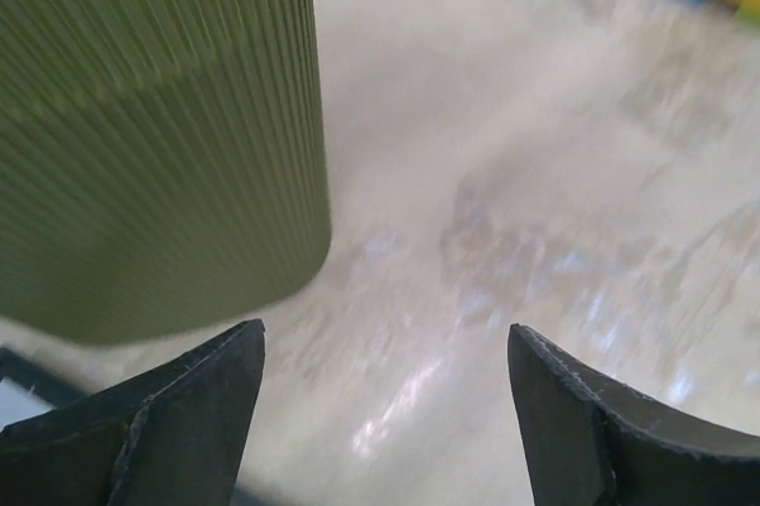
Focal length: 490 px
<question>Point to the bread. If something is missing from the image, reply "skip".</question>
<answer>skip</answer>
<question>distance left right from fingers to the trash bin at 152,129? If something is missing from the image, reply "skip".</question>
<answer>Left by 7.5 centimeters.</answer>
